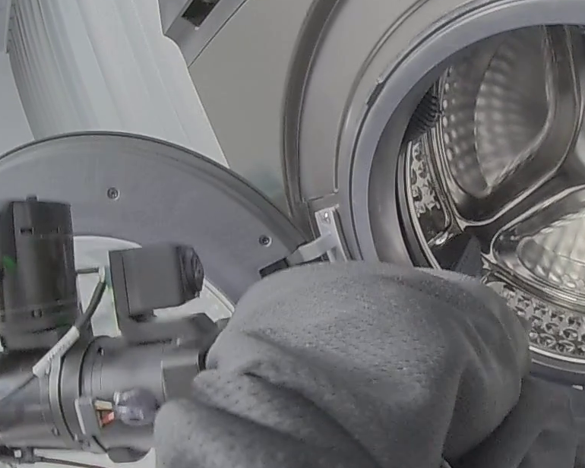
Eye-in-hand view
| depth of the surface at (x=157, y=108) | 61.3 inches |
| the surface at (x=115, y=86) depth | 72.3 inches |
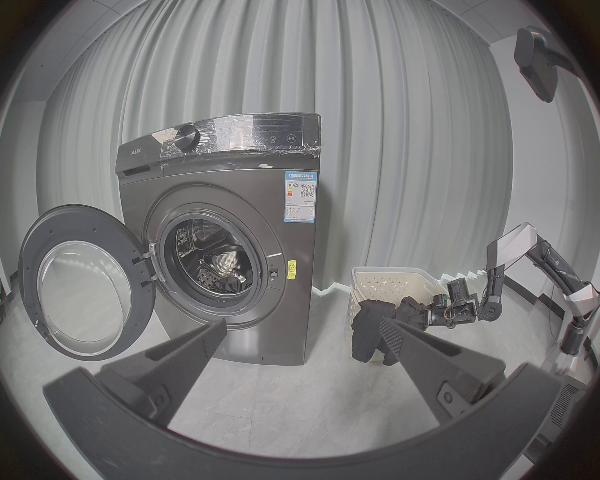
| depth of the surface at (x=335, y=159) | 31.1 inches |
| the surface at (x=159, y=282) depth | 17.1 inches |
